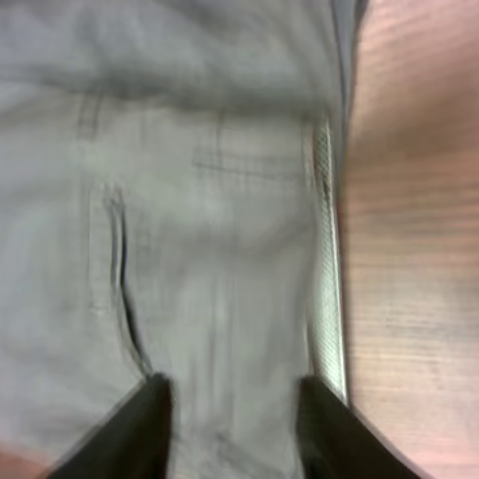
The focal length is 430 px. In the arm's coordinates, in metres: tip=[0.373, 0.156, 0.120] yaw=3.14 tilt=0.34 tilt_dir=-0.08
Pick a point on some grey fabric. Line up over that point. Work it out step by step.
Grey fabric: pixel (72, 107)
Spot straight below the gripper: (323, 211)
Offset right in the image: about -0.139 m
Offset up in the image: about 0.043 m
Image right, in the arm's axes = (cos(yaw), sin(yaw)) = (cos(3.14), sin(3.14)) = (-1.000, 0.002)
Image up, in the arm's axes = (-sin(yaw), cos(yaw)) = (-0.002, -1.000)
Move = offset right * image right + offset up * image up = -0.139 * (-1.000, 0.002) + 0.043 * (-0.002, -1.000) = (0.139, -0.043) m
New position = tip + move = (0.373, 0.156) + (0.139, -0.043) = (0.512, 0.113) m
Length of the move = sqrt(0.139^2 + (-0.043)^2) = 0.145 m
Lined up already (within 0.02 m)? 0.145 >= 0.02, so no
